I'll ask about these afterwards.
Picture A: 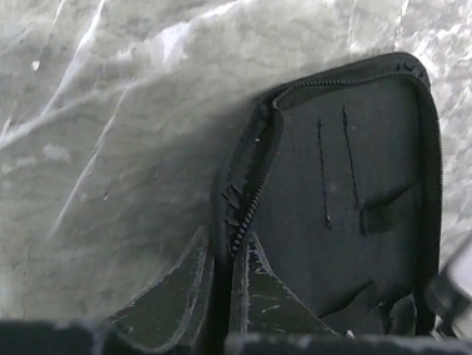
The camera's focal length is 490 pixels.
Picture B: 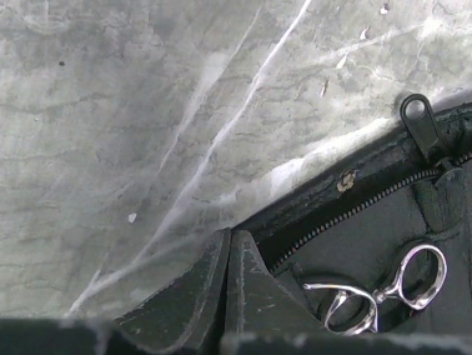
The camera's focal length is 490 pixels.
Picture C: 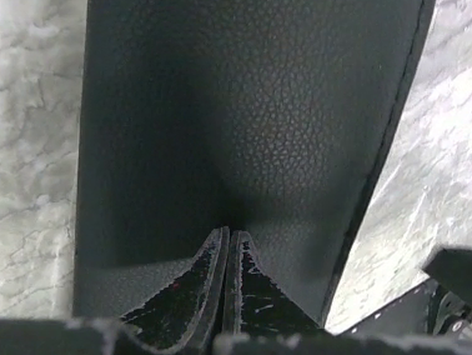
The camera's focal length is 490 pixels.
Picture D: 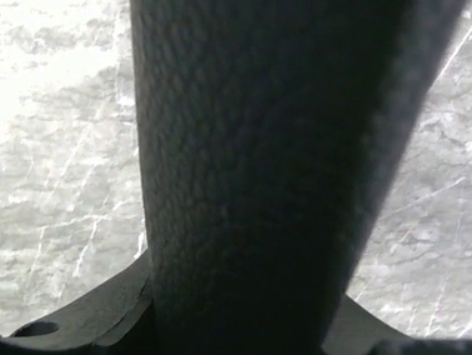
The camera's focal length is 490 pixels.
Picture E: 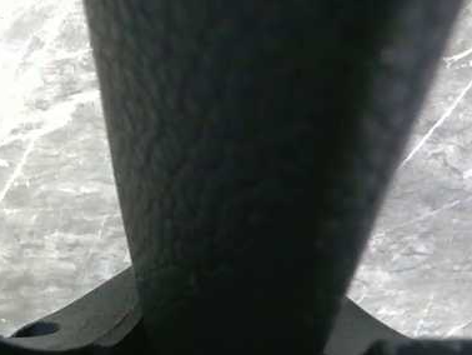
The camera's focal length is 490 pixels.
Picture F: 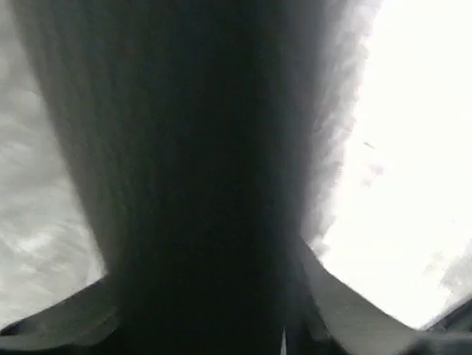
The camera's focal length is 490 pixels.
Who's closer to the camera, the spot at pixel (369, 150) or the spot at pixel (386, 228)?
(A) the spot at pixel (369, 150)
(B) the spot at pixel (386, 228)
(A)
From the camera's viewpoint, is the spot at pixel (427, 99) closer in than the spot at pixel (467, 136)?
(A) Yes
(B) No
(A)
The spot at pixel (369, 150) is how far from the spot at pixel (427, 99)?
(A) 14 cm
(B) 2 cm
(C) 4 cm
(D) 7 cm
(C)
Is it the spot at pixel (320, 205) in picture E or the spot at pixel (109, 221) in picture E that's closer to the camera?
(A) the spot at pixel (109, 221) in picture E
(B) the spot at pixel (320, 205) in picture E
(B)
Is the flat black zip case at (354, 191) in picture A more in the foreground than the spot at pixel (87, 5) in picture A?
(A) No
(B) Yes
(A)
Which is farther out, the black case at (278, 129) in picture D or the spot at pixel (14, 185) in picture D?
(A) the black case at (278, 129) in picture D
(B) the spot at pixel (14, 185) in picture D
(B)
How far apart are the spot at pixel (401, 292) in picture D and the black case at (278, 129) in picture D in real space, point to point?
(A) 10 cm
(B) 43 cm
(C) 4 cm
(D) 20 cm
(B)
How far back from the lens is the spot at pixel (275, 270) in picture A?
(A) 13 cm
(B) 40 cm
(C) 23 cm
(C)
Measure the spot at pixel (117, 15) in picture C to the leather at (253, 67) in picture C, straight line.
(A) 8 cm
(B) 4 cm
(B)
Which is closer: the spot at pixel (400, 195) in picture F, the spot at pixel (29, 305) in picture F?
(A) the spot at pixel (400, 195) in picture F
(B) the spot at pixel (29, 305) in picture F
(B)
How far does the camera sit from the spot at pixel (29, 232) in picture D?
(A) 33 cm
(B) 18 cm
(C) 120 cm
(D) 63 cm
(A)
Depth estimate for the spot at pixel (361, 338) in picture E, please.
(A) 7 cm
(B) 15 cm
(A)
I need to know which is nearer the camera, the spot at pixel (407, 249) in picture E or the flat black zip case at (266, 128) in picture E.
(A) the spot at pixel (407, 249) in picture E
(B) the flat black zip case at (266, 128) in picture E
(B)
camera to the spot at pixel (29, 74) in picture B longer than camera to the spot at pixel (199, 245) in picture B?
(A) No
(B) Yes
(A)
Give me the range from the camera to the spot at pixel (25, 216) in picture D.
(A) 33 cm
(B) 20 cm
(A)
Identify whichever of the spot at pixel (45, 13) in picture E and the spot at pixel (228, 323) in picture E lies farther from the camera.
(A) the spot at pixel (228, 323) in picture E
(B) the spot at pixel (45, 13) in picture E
(B)
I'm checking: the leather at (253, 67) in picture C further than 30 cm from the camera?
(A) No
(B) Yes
(A)
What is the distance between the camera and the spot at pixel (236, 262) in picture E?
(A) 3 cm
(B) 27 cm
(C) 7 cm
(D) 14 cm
(C)
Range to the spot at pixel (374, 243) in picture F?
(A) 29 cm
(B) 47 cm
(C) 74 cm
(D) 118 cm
(A)
